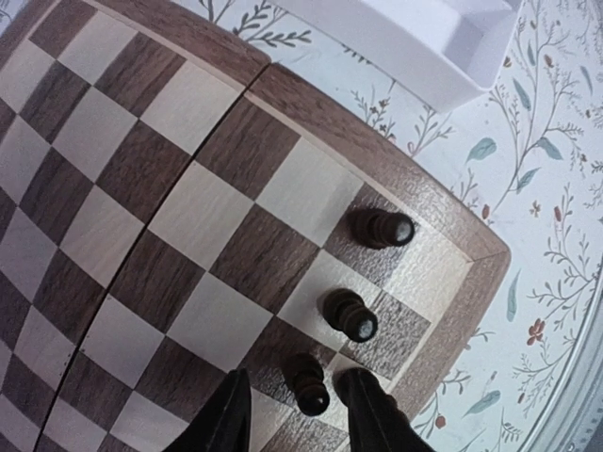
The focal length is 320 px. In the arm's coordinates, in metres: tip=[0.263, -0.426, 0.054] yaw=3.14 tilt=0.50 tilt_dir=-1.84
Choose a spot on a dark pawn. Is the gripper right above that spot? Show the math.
Dark pawn: pixel (302, 371)
Where the gripper would land: (296, 375)
Error right in the picture ~ 0.003 m
Error up in the picture ~ -0.002 m
Picture right, in the arm's axes = (cos(yaw), sin(yaw)) = (cos(3.14), sin(3.14)) = (-1.000, 0.002)
Picture up, in the arm's axes = (-sin(yaw), cos(yaw)) = (-0.002, -1.000)
Move = error right * picture right + error up * picture up = 0.003 * (-1.000, 0.002) + (-0.002) * (-0.002, -1.000) = (-0.003, 0.002) m
Goal = tip + move = (0.263, -0.426) + (-0.003, 0.002) = (0.260, -0.424) m
Distance to move = sqrt((-0.003)**2 + 0.002**2) = 0.004 m
Lined up (within 0.02 m)? 0.004 < 0.02, so yes
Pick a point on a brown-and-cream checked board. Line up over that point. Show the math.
Brown-and-cream checked board: pixel (183, 181)
Where the gripper would land: (296, 375)
Error right in the picture ~ -0.040 m
Error up in the picture ~ 0.067 m
Picture right, in the arm's axes = (cos(yaw), sin(yaw)) = (cos(3.14), sin(3.14)) = (-1.000, 0.002)
Picture up, in the arm's axes = (-sin(yaw), cos(yaw)) = (-0.002, -1.000)
Move = error right * picture right + error up * picture up = -0.040 * (-1.000, 0.002) + 0.067 * (-0.002, -1.000) = (0.040, -0.067) m
Goal = tip + move = (0.263, -0.426) + (0.040, -0.067) = (0.303, -0.493) m
Distance to move = sqrt(0.040**2 + (-0.067)**2) = 0.078 m
Lined up before moving (within 0.02 m)? 0.078 >= 0.02, so no
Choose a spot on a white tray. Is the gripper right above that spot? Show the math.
White tray: pixel (467, 30)
Where the gripper would land: (296, 375)
Error right in the picture ~ 0.113 m
Error up in the picture ~ 0.173 m
Picture right, in the arm's axes = (cos(yaw), sin(yaw)) = (cos(3.14), sin(3.14)) = (-1.000, 0.002)
Picture up, in the arm's axes = (-sin(yaw), cos(yaw)) = (-0.002, -1.000)
Move = error right * picture right + error up * picture up = 0.113 * (-1.000, 0.002) + 0.173 * (-0.002, -1.000) = (-0.113, -0.173) m
Goal = tip + move = (0.263, -0.426) + (-0.113, -0.173) = (0.150, -0.599) m
Distance to move = sqrt((-0.113)**2 + (-0.173)**2) = 0.207 m
Lined up (within 0.02 m)? 0.207 >= 0.02, so no
